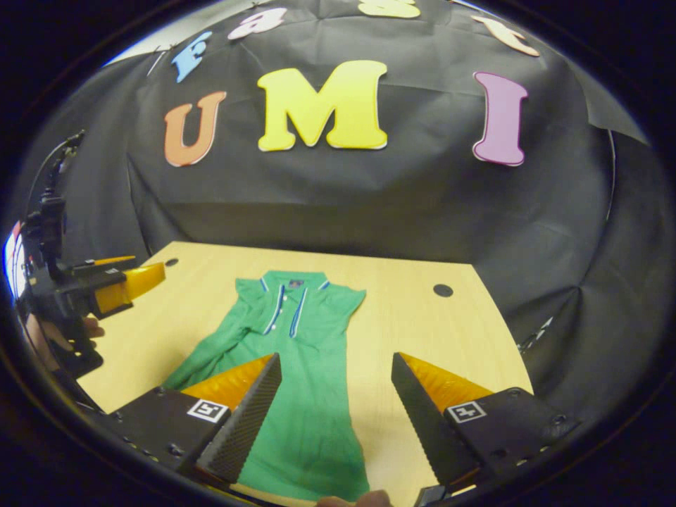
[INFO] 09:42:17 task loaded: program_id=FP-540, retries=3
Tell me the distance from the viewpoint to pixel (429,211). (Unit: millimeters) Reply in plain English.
574 mm from the camera.
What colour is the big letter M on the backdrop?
The letter M is yellow.
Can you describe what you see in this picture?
A short-sleeved collared shirt lies on a light wooden table between my two gripper fingers, with another gripper at the left and colourful letters on a black backdrop behind.
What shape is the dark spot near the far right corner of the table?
It is round.
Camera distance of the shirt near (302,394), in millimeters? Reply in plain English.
Close to 286 mm.
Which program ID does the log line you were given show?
The program ID is FP-540.
